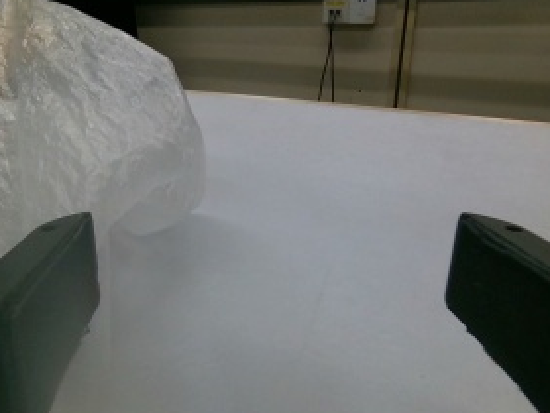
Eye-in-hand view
Estimate depth: the point at (x=14, y=368).

6.2 centimeters

Tell me the distance from the camera to the point at (x=435, y=297).

24.5 centimeters

Does the camera see the point at (x=397, y=185) from a shorter distance than the point at (x=215, y=280)?

nope

depth check: the point at (x=442, y=79) vs the point at (x=340, y=410), which is farther

the point at (x=442, y=79)

For the log: distance between the point at (x=435, y=297) and the point at (x=14, y=368)?

22.4 centimeters

How far are the point at (x=215, y=280) and the point at (x=442, y=79) from each other?

150.2 centimeters

I want to know how far the point at (x=217, y=341) is from the camera.

22.3 centimeters

